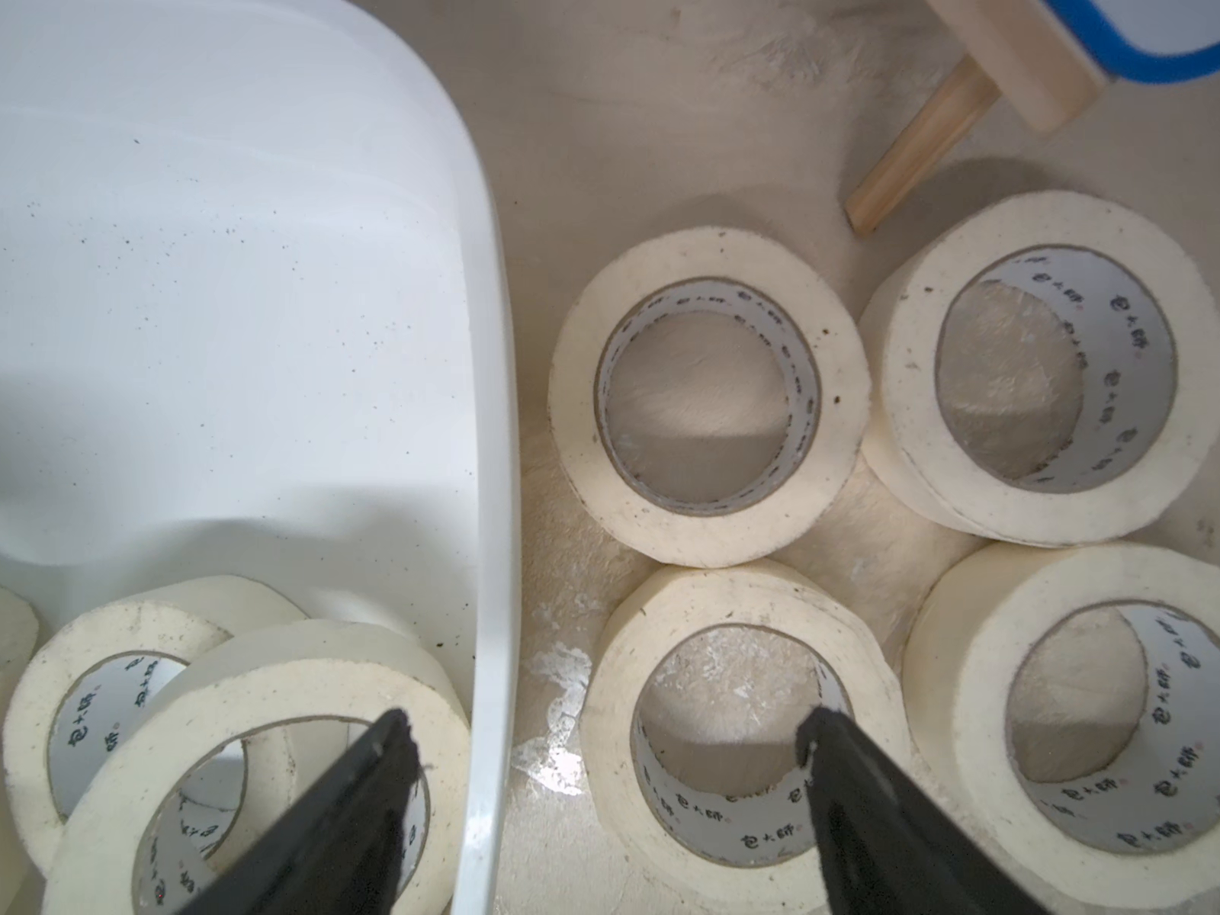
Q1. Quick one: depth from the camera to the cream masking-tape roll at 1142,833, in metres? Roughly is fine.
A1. 0.18 metres.

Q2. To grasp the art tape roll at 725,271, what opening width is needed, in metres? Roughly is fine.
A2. 0.11 metres.

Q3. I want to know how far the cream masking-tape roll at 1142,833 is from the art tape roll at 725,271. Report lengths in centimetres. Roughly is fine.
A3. 24 centimetres.

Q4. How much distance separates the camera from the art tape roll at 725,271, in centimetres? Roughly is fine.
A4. 19 centimetres.

